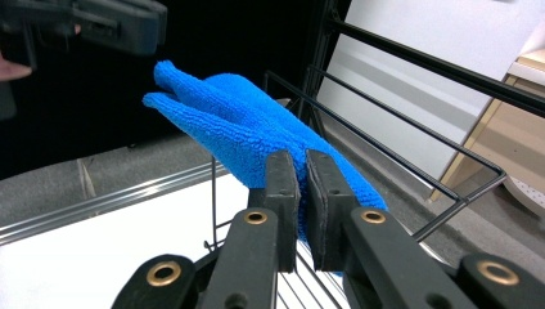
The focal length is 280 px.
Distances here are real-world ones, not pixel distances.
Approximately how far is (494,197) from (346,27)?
3.958ft

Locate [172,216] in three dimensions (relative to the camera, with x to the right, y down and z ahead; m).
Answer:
(-0.155, 0.098, 0.436)

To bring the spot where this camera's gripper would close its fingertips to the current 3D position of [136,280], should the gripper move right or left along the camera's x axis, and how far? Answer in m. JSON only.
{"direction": "left", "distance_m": 0.035}

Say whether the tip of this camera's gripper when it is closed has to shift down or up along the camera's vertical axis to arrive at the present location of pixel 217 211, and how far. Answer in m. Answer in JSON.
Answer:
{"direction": "down", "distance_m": 0.087}

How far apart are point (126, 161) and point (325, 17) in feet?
3.902

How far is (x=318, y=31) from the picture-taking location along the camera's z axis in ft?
4.153

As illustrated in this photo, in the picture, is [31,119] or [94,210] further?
[94,210]

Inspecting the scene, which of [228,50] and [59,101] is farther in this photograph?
[228,50]

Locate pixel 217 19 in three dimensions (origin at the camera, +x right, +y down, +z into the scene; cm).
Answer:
(-23.2, -57.8, 119.8)

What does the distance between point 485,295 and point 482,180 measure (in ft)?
6.321

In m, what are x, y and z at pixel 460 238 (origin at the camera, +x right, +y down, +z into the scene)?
(0.851, 0.380, 1.249)

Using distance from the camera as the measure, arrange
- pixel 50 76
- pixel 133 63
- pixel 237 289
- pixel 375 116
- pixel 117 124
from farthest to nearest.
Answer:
pixel 375 116 > pixel 117 124 > pixel 133 63 > pixel 50 76 > pixel 237 289

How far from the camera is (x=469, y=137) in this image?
118.2 cm

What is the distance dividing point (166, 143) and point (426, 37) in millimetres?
1387

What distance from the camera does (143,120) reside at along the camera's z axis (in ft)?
4.398

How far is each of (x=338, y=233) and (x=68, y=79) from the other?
129.4 centimetres

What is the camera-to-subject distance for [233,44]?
4.286 feet

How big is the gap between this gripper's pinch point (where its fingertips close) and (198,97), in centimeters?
9.0

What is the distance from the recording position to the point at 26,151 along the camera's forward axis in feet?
3.756

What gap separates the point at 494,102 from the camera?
108.2 centimetres

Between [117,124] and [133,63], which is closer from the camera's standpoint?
[133,63]

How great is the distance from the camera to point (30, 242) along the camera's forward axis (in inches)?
14.80

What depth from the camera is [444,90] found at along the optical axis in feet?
3.930

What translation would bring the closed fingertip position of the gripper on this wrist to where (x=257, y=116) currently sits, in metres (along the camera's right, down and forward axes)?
(-0.017, -0.028, 0.046)

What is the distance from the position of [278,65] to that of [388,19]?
57.3 centimetres

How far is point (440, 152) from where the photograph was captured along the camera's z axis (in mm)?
1291

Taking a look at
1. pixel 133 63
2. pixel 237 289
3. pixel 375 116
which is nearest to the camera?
pixel 237 289
